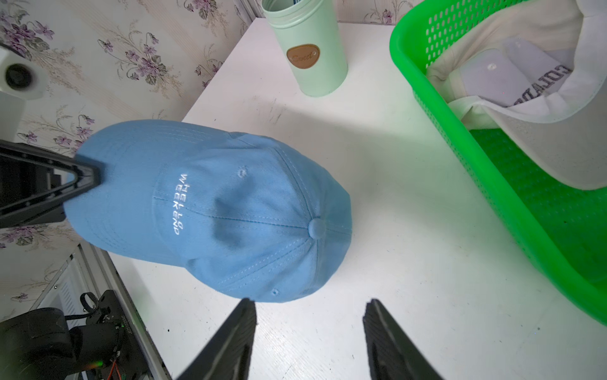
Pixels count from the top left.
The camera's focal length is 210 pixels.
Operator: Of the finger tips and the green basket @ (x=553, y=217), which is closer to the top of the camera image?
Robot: the green basket @ (x=553, y=217)
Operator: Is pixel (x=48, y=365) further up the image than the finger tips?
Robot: no
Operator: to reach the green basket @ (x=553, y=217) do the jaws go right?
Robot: yes
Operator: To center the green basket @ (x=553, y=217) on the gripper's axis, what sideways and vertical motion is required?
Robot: right 26.9 cm, down 4.2 cm
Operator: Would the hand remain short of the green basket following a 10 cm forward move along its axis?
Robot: yes
